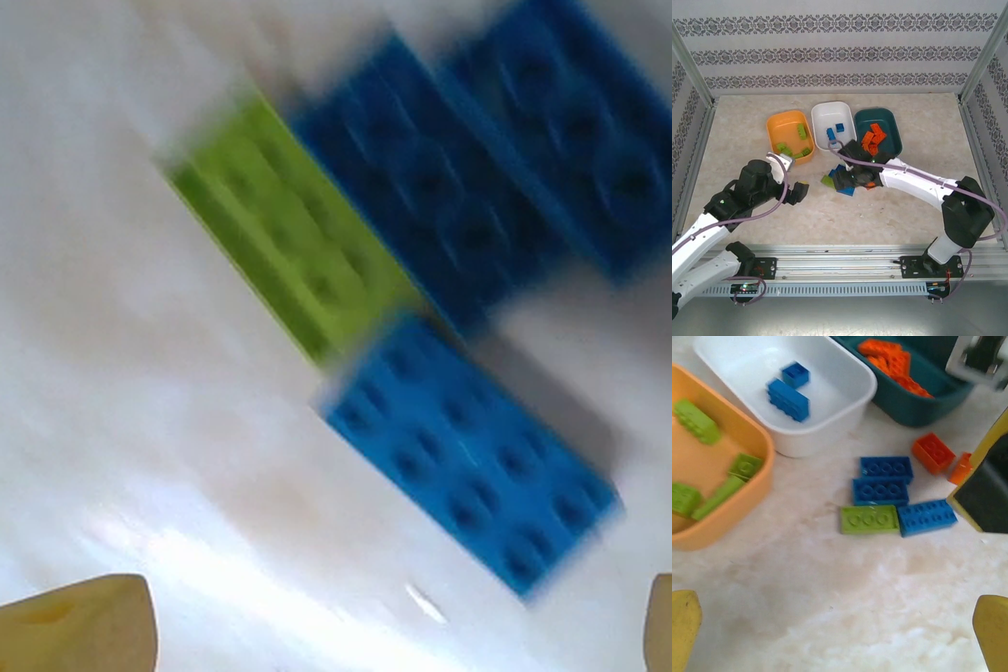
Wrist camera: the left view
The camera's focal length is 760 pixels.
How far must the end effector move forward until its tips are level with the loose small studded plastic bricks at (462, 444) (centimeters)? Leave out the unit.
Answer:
7.0
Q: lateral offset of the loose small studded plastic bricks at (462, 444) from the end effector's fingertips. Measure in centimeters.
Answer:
right: 1.5
